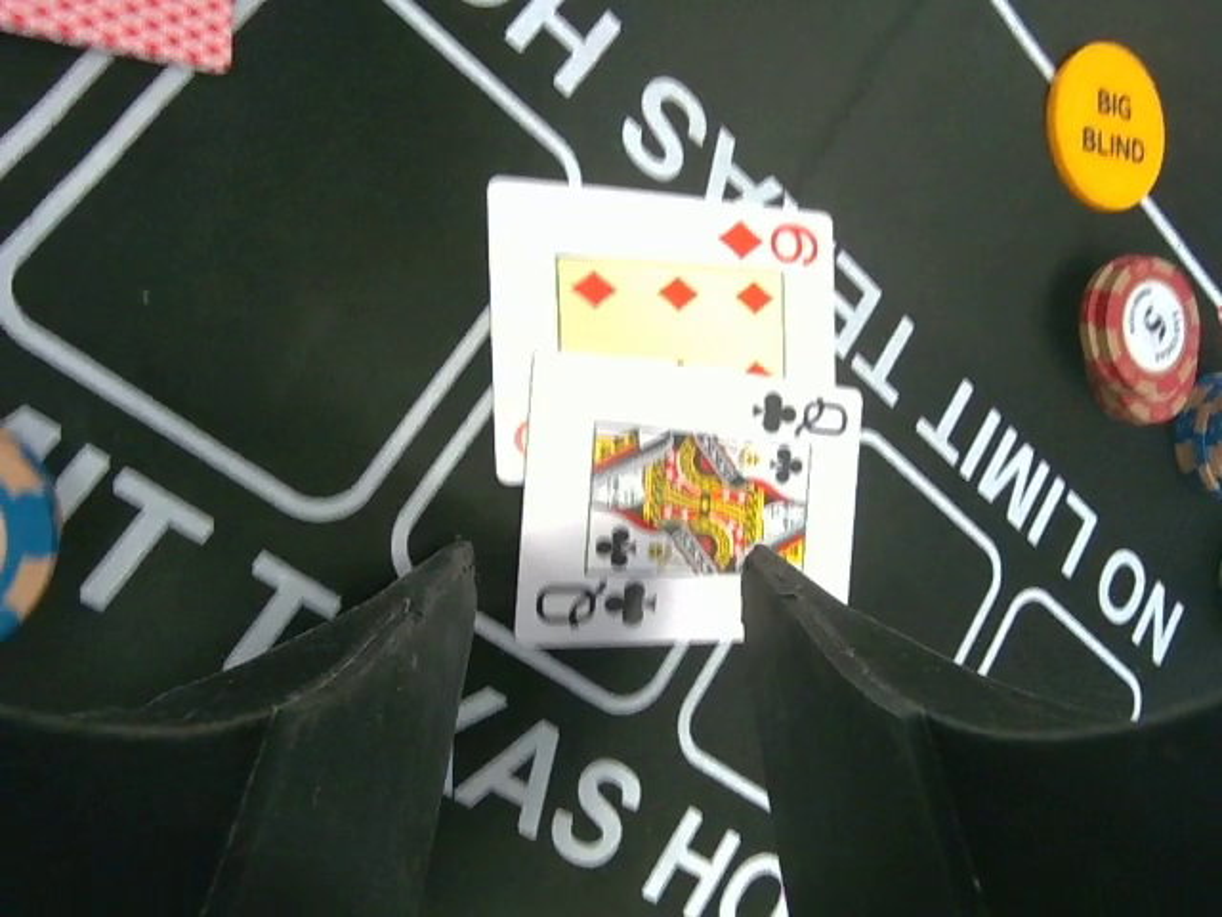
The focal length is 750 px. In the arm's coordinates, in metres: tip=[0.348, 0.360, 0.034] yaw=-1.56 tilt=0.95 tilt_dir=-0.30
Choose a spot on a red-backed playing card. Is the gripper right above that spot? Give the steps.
Red-backed playing card: at (188, 33)
Going straight down, the gripper lands at: (579, 558)
Offset right in the picture ≈ -0.076 m
Offset up in the picture ≈ 0.096 m
Picture right, in the arm's axes = (cos(yaw), sin(yaw)) = (cos(-1.56), sin(-1.56)) = (0.011, -1.000)
Picture up, in the arm's axes = (-sin(yaw), cos(yaw)) = (1.000, 0.011)
Move = offset right * picture right + offset up * picture up = -0.076 * (0.011, -1.000) + 0.096 * (1.000, 0.011) = (0.095, 0.077) m
Target = tip + move = (0.348, 0.360) + (0.095, 0.077) = (0.443, 0.437) m
Length of the move = sqrt(0.095^2 + 0.077^2) = 0.122 m
Lined up (within 0.02 m)? 0.122 >= 0.02, so no
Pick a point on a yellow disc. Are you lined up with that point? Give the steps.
Yellow disc: at (1104, 109)
Going straight down, the gripper lands at: (579, 558)
Offset right in the picture ≈ 0.165 m
Offset up in the picture ≈ 0.128 m
Picture right, in the arm's axes = (cos(yaw), sin(yaw)) = (cos(-1.56), sin(-1.56)) = (0.011, -1.000)
Picture up, in the arm's axes = (-sin(yaw), cos(yaw)) = (1.000, 0.011)
Move = offset right * picture right + offset up * picture up = 0.165 * (0.011, -1.000) + 0.128 * (1.000, 0.011) = (0.130, -0.164) m
Target = tip + move = (0.348, 0.360) + (0.130, -0.164) = (0.478, 0.196) m
Length of the move = sqrt(0.130^2 + (-0.164)^2) = 0.209 m
Lined up (within 0.02 m)? 0.209 >= 0.02, so no
